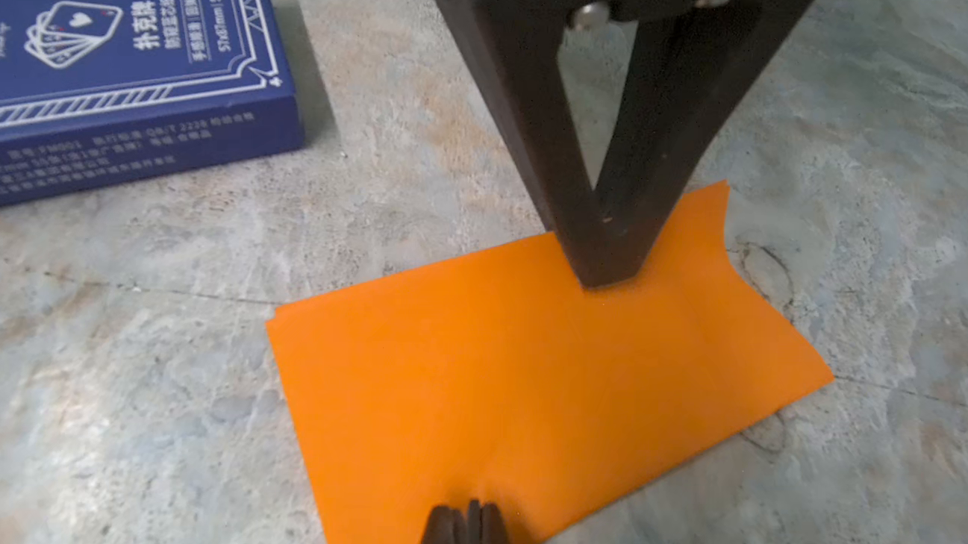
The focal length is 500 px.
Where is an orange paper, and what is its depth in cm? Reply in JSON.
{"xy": [485, 381], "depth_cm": 11.2}
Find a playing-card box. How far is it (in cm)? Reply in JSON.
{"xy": [37, 83], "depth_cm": 11.5}
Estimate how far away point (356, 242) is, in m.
0.129
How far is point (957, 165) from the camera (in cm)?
17.2
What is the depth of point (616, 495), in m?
0.105
